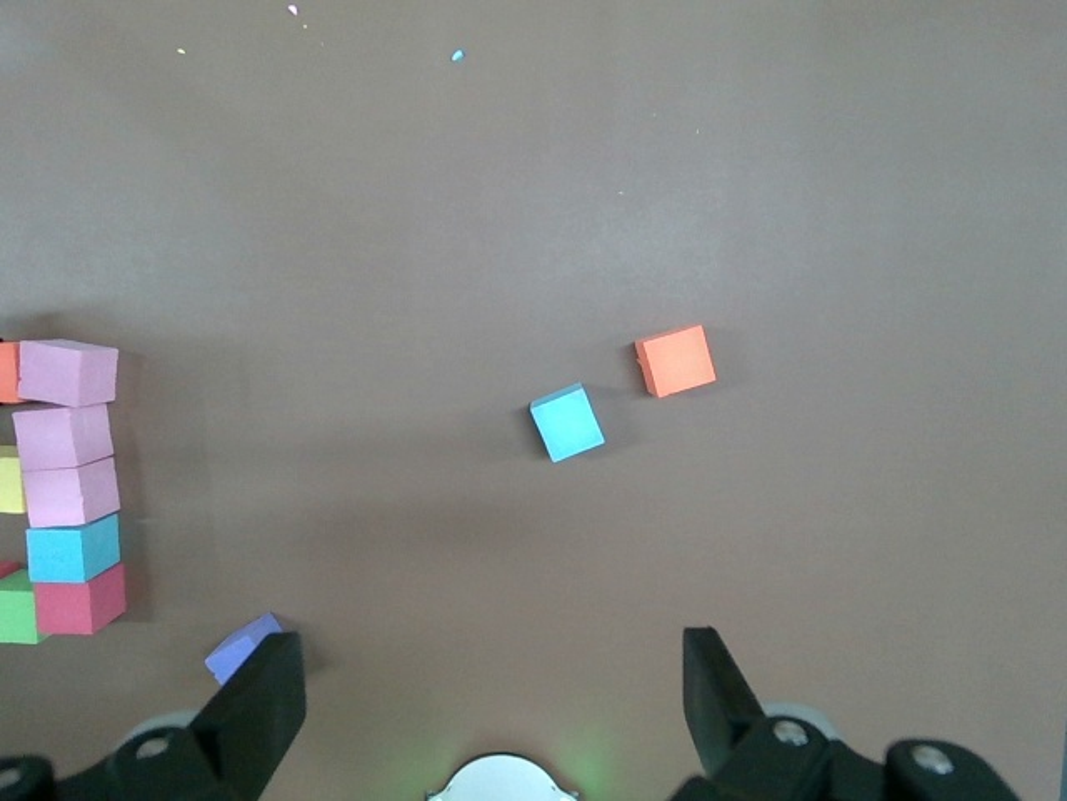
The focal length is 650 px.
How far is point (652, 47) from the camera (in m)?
0.664
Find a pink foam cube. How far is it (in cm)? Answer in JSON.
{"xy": [60, 371], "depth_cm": 65.1}
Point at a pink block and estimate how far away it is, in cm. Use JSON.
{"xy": [69, 608], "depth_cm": 69.1}
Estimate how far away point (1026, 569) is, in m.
0.736
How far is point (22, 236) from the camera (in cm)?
69.7
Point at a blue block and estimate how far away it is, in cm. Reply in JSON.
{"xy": [564, 418], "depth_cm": 66.2}
